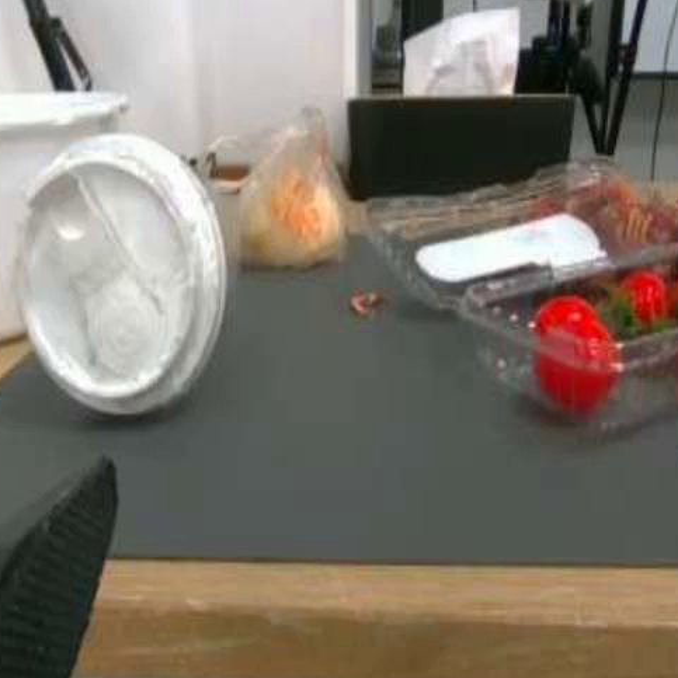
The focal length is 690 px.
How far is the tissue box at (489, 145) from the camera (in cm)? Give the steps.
Actual size ≈ 22.4 cm
Endpoints: (350, 148), (569, 144)
Apparent size = √((569 - 350)² + (148 - 144)²) = 219 px
Depth = focal length × actual size / apparent size = 690 × 22.4 / 219 = 70.6 cm
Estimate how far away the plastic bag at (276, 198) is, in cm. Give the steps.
Actual size ≈ 7.6 cm
Endpoints: (237, 211), (338, 178)
Apparent size = √((338 - 237)² + (211 - 178)²) = 106 px
Depth = focal length × actual size / apparent size = 690 × 7.6 / 106 = 49.5 cm
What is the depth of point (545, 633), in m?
0.19
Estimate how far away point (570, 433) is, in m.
0.28
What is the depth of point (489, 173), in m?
0.71
